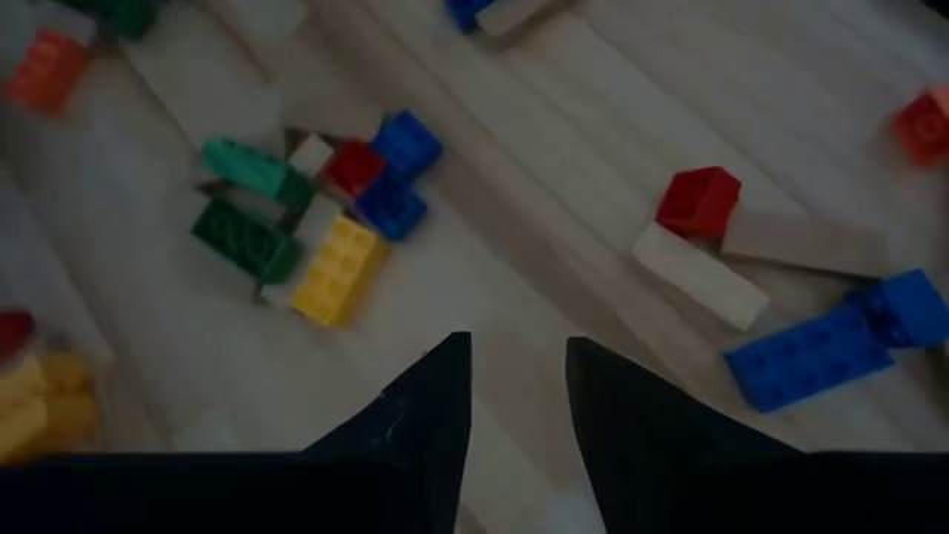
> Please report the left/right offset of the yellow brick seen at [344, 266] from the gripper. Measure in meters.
0.093 meters to the left
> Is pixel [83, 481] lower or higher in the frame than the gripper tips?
lower
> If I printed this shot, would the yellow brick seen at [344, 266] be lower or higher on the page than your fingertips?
higher
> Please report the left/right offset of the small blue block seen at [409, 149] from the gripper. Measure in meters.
0.054 meters to the left
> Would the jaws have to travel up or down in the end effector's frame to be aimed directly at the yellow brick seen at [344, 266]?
down
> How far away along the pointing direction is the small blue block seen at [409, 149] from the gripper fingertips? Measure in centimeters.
21.2 centimeters
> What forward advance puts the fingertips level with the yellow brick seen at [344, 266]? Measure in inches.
7.1 inches
